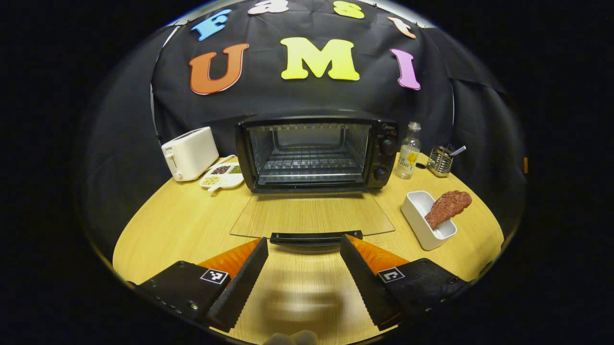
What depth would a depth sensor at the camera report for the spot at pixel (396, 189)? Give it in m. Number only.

0.348

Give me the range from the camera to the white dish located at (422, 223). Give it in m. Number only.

0.192

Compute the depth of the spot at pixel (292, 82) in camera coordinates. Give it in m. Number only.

0.511

